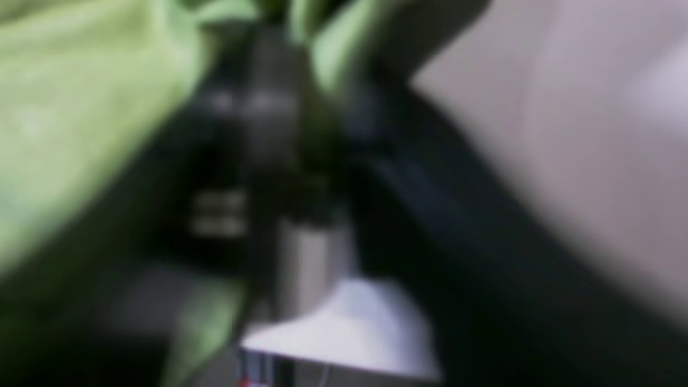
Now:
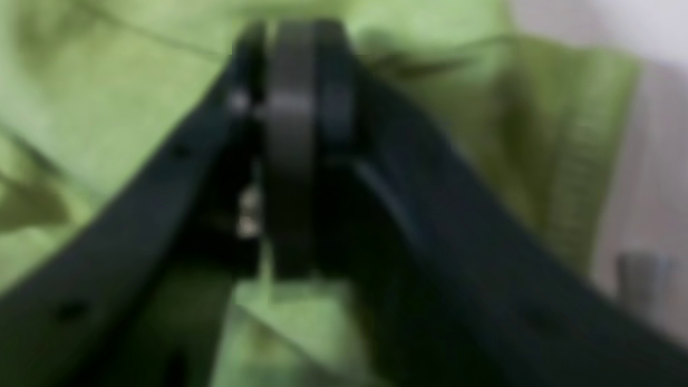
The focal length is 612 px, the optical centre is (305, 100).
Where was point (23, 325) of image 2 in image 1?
on the gripper
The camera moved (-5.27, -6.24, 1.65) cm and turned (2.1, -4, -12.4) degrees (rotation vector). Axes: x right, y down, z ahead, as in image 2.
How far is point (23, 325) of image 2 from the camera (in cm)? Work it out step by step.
In image 1: it moves with the camera, so can't triangulate
Depth by eye ≈ 5.6 cm
